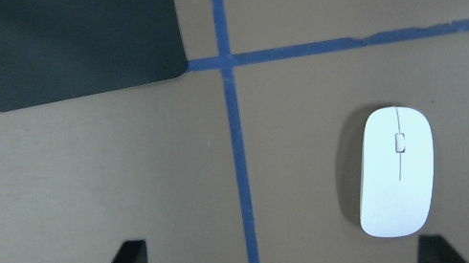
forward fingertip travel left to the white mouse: 197 millimeters
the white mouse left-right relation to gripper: Right
